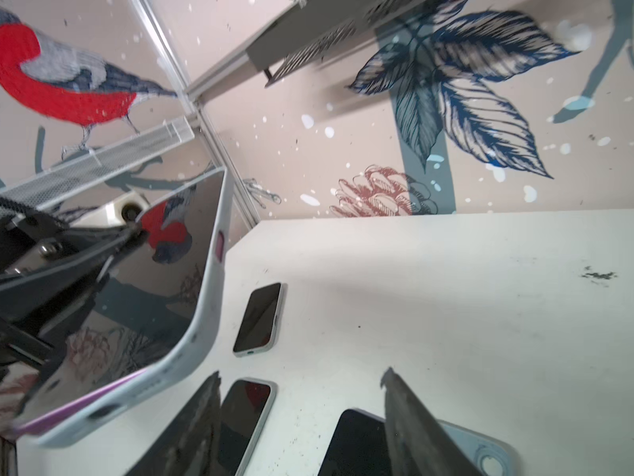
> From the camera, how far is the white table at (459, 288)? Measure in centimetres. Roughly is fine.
Around 40 centimetres
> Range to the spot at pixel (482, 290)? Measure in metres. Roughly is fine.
Around 0.38 metres
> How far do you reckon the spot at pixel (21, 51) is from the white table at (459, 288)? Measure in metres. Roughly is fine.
Around 0.92 metres
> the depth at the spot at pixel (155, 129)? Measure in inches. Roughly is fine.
Around 25 inches
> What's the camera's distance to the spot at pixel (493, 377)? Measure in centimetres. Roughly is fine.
Around 29 centimetres
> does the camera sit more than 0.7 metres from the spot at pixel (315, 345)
No
